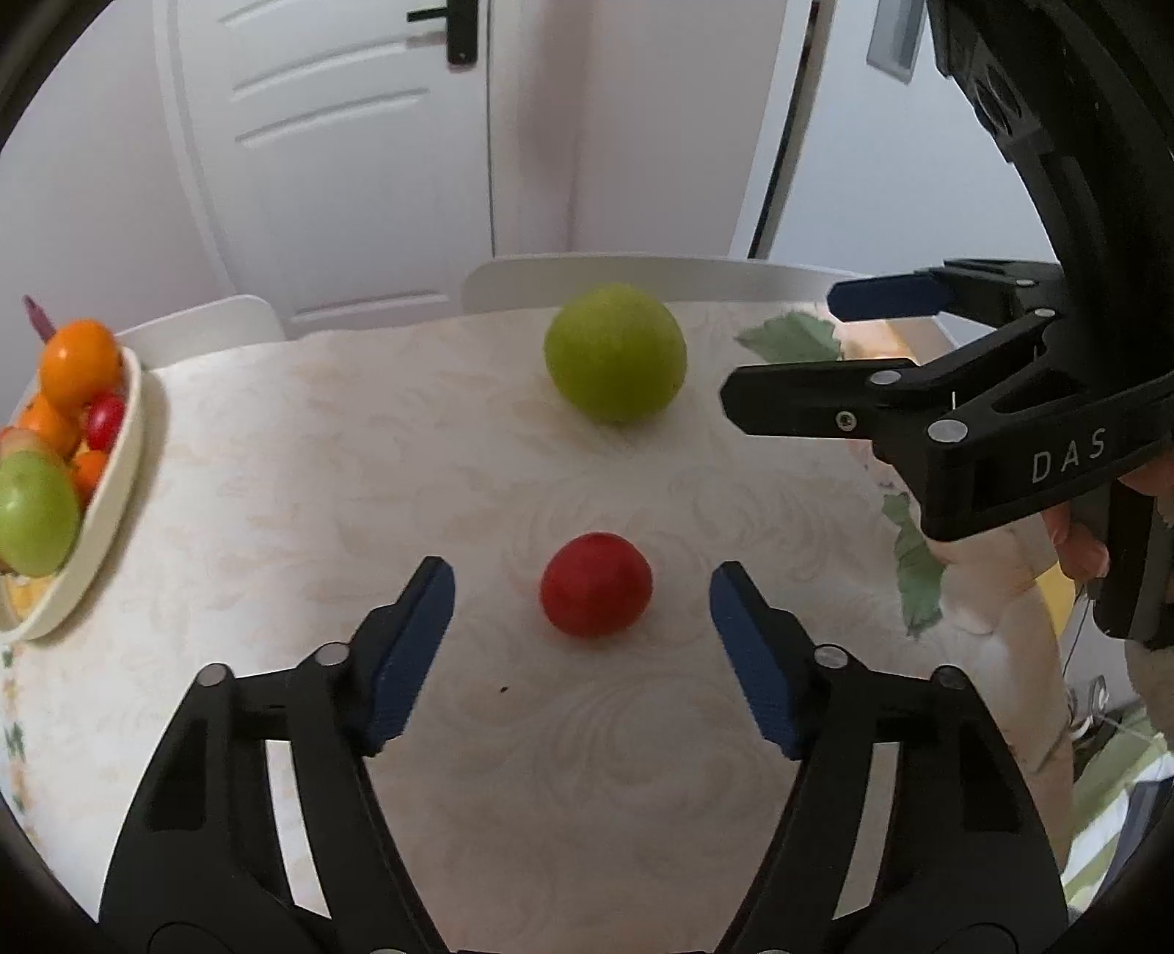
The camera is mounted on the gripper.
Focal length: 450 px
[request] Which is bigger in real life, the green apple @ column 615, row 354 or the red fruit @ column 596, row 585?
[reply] green apple
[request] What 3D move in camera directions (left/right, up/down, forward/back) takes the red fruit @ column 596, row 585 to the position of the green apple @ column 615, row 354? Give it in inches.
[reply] right: 0.3; up: 2.7; forward: 1.4
